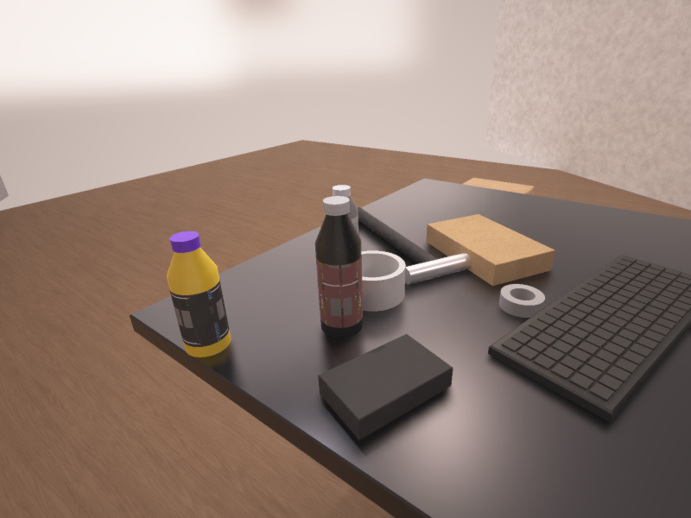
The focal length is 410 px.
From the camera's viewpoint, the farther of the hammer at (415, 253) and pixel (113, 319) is pixel (113, 319).
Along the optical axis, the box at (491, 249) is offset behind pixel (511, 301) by 4 inches.
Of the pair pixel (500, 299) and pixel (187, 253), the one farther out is pixel (500, 299).
